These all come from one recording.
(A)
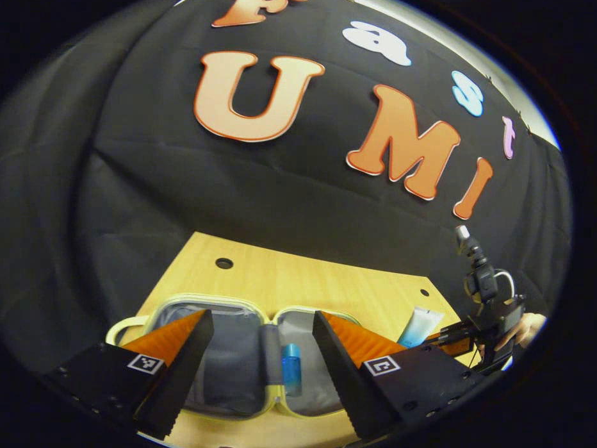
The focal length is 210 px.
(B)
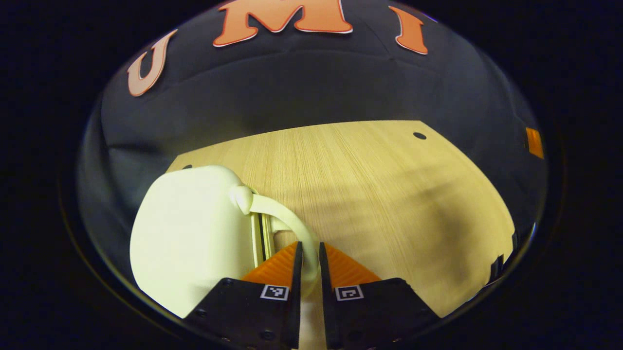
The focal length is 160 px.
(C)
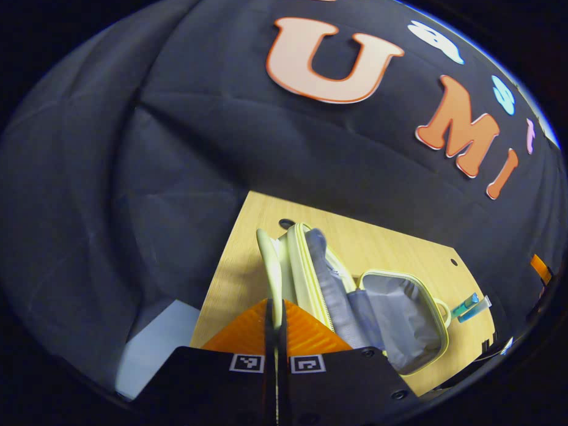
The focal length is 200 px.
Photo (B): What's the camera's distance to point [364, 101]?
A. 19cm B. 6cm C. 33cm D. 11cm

C

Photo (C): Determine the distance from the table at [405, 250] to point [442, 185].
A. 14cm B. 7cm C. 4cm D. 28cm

A

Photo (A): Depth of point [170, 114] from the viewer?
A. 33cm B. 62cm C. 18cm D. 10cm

A

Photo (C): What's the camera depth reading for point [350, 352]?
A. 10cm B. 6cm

B

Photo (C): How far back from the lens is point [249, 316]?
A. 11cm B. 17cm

A

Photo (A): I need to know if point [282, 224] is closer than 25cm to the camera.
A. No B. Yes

A

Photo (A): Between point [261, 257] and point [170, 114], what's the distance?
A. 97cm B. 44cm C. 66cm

B

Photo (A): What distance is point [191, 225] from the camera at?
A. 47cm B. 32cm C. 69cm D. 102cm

A

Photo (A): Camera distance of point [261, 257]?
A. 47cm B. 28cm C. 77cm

A

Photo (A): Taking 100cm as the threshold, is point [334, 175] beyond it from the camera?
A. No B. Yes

A

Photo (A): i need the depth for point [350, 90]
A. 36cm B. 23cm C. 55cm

A

